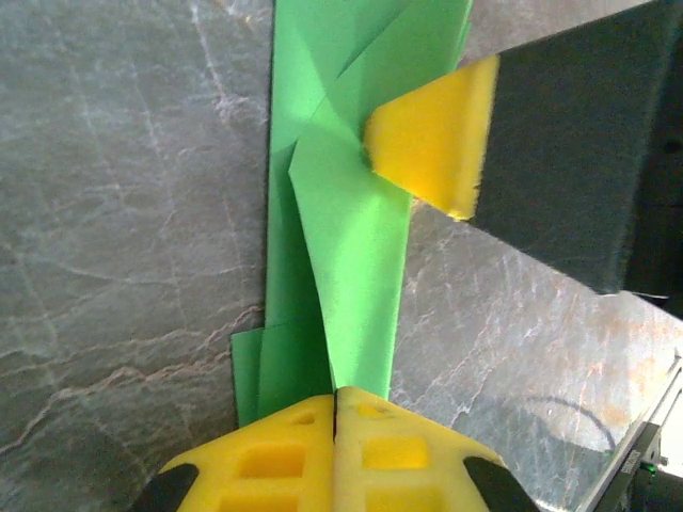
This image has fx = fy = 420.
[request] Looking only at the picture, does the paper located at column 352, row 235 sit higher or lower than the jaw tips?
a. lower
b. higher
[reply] b
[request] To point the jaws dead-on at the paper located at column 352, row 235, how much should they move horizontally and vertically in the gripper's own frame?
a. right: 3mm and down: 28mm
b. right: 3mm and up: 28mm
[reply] b
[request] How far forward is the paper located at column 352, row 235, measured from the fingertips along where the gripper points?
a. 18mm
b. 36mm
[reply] b
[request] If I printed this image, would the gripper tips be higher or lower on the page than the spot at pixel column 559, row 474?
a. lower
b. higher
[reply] b
